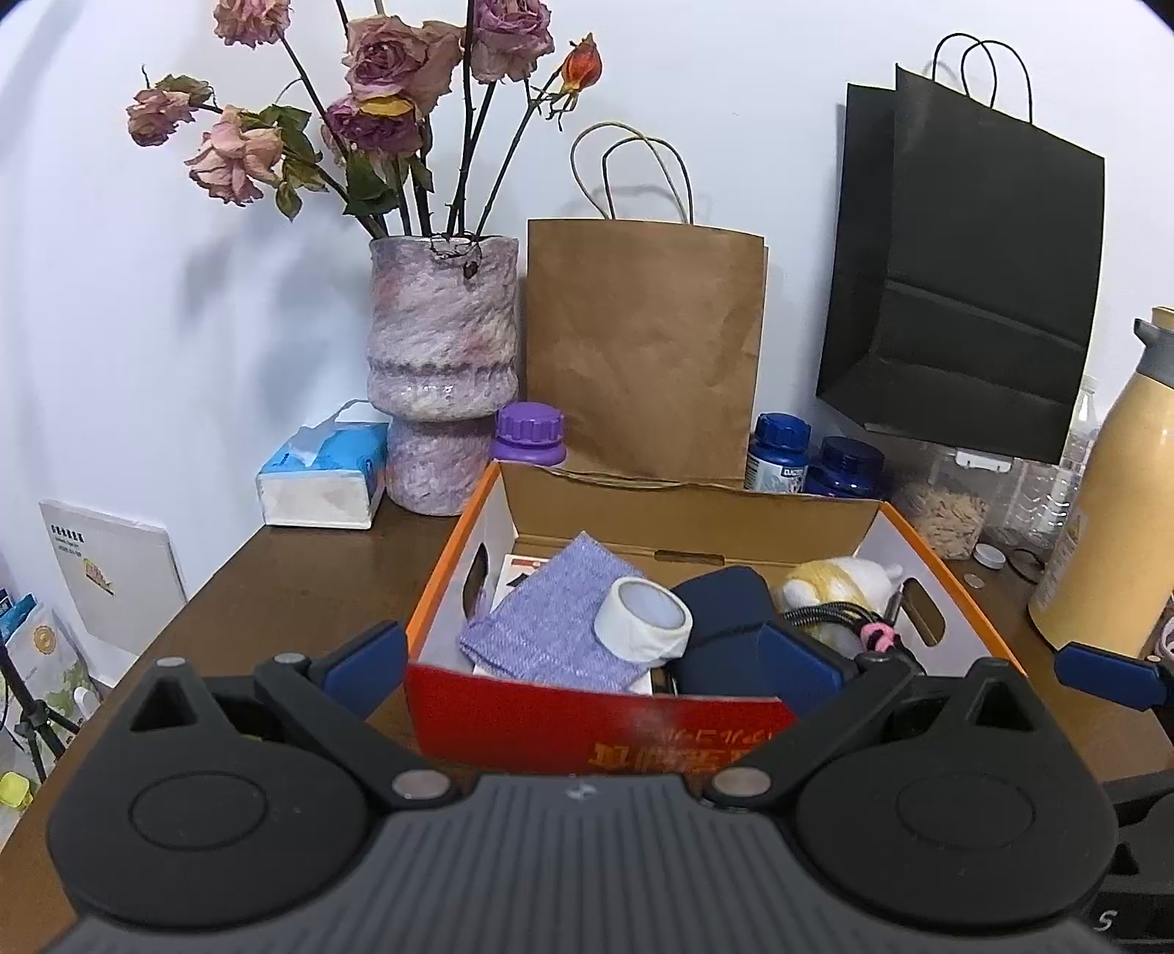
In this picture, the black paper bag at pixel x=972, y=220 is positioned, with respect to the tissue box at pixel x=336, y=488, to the right.
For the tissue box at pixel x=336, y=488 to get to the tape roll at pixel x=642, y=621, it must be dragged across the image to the right.
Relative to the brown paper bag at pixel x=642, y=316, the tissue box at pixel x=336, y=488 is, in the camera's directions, 25.2 centimetres left, 14.0 centimetres down and 0.9 centimetres back.
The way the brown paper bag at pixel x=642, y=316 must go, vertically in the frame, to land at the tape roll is down.
